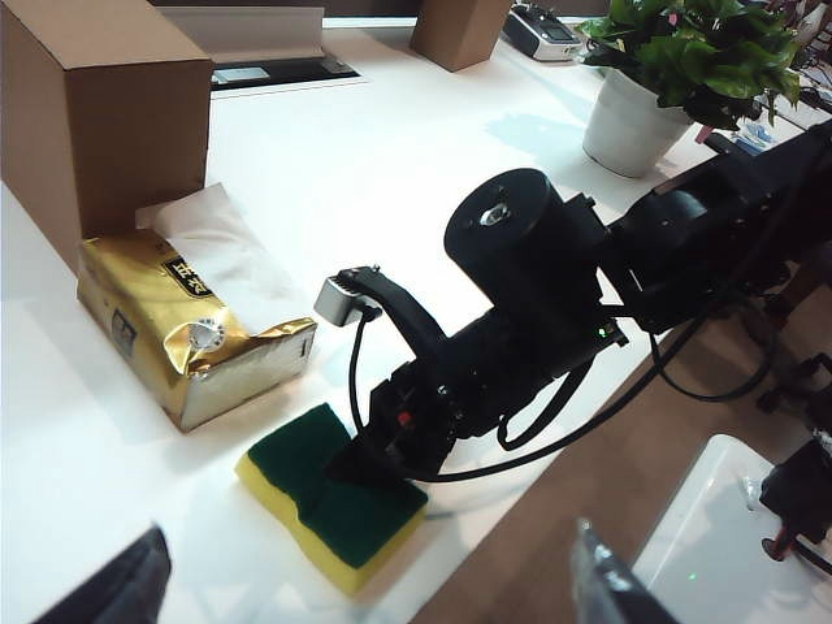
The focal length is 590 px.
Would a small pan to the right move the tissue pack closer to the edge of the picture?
Yes.
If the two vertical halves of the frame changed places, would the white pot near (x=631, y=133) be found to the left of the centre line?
Yes.
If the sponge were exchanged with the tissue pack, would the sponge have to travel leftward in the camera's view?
Yes.
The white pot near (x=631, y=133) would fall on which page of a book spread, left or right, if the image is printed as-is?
Right.
